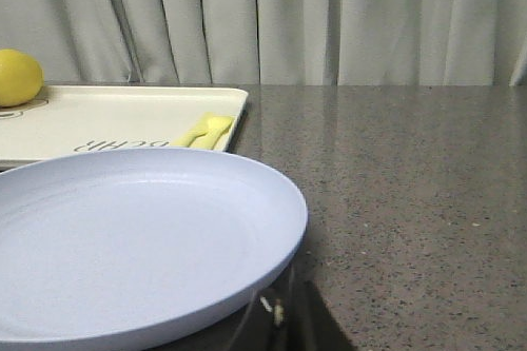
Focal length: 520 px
**Question:** Tell me the distance from the camera to the wide lavender-blue plate at x=102, y=244.
**Answer:** 32.9 cm.

**Question:** Exercise: find the lateral displacement from the fingertips to the wide lavender-blue plate at x=102, y=244.
**Answer:** Left by 11.5 cm.

